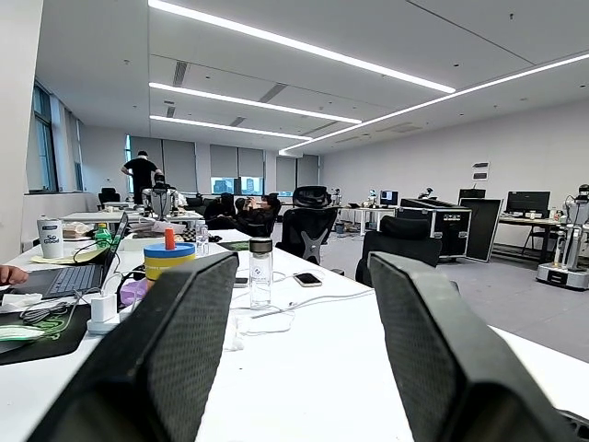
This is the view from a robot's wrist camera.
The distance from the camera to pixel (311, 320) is 67 cm.
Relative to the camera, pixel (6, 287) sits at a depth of 81 cm.
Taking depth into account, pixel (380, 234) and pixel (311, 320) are 128 cm apart.
